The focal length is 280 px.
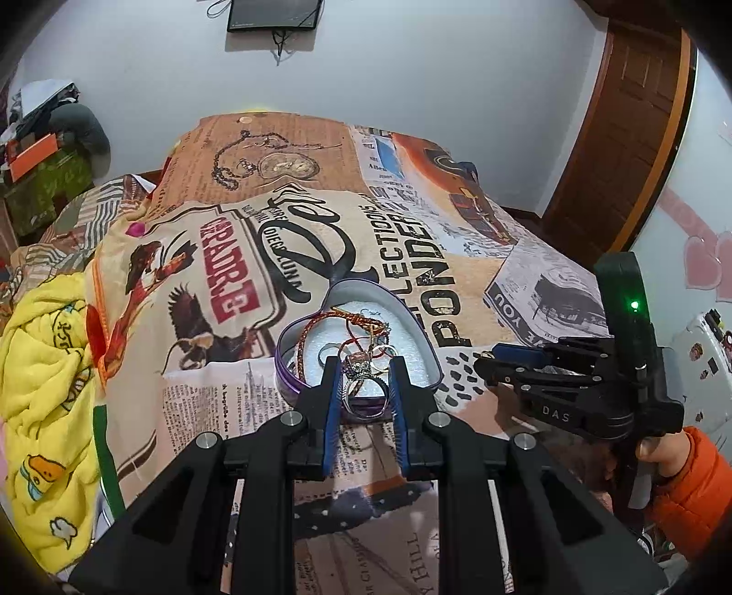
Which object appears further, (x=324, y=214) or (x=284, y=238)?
(x=324, y=214)

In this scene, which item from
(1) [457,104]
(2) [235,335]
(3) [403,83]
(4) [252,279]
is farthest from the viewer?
(1) [457,104]

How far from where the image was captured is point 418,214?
1.389 ft

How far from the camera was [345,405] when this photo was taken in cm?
15.1

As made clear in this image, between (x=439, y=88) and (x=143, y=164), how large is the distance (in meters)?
1.650

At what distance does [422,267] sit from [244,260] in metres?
0.167

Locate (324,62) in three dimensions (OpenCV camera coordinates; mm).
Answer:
(-204, -1096, 972)

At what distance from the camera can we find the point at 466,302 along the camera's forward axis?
0.264 m

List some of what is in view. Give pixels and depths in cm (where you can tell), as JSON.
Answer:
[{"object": "yellow blanket", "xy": [41, 389]}, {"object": "red-gold cord bracelet", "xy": [316, 330]}, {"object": "purple heart-shaped tin", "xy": [293, 384], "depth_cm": 14.8}, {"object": "wooden door", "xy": [631, 119]}]

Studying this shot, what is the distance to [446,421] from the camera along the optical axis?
0.249ft

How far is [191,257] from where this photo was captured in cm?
24.1

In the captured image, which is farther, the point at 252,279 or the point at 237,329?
the point at 252,279

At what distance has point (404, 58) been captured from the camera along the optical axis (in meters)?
1.021

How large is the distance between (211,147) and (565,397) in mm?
662

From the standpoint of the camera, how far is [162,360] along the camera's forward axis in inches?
6.92

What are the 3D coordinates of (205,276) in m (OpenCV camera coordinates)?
(-0.144, -0.017, 0.221)

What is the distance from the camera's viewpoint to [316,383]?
153 mm

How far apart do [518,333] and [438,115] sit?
1.484 m
